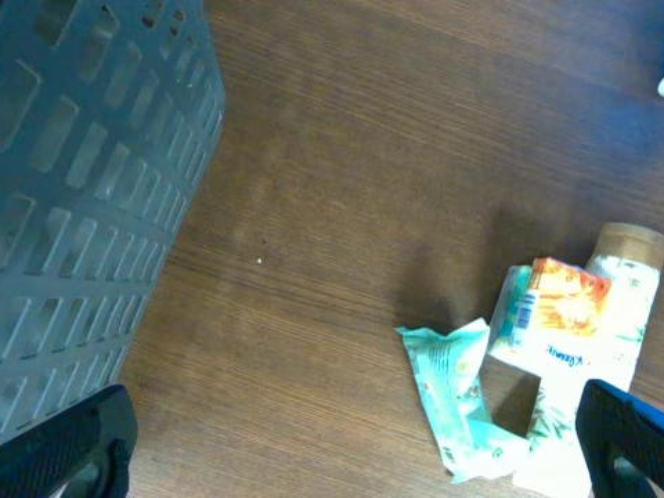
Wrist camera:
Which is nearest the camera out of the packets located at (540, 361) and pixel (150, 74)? Pixel (150, 74), I think.
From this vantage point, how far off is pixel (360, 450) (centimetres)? Around 34.7 centimetres.
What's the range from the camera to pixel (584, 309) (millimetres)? Somewhere near 308 millimetres.
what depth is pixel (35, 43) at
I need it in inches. I'd say 5.2 inches.
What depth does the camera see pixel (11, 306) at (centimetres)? 17.3 centimetres, roughly.
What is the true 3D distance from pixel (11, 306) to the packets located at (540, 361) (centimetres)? About 30.3 centimetres, straight-line.
